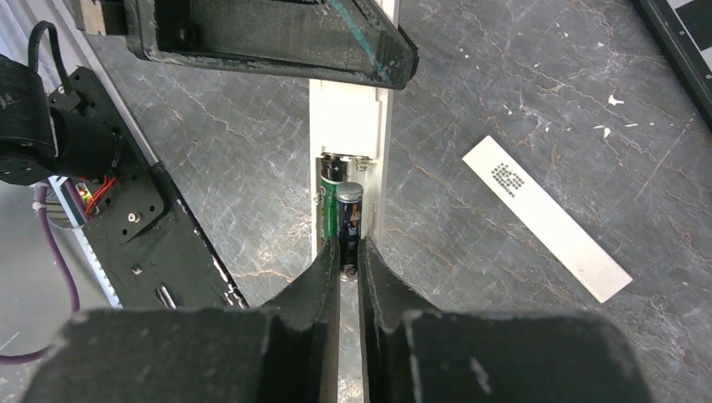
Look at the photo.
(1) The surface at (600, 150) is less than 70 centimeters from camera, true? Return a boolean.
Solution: true
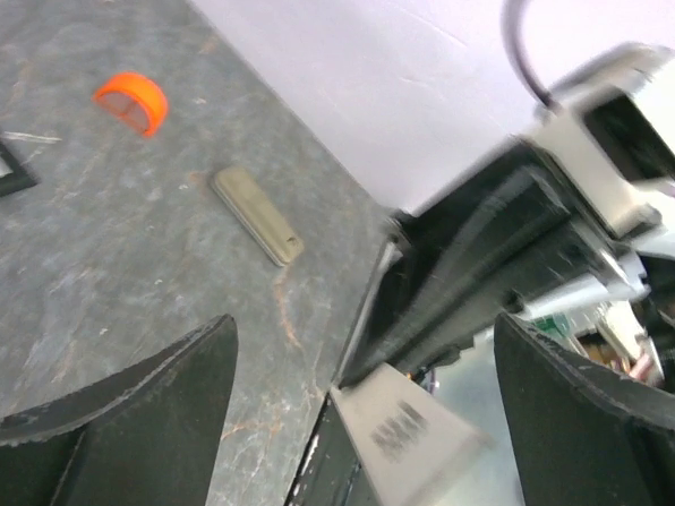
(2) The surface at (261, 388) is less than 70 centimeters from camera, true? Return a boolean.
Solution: true
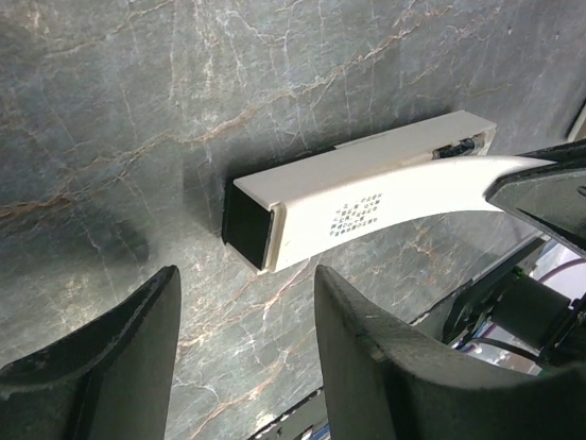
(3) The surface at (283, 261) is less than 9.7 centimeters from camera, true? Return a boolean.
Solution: false
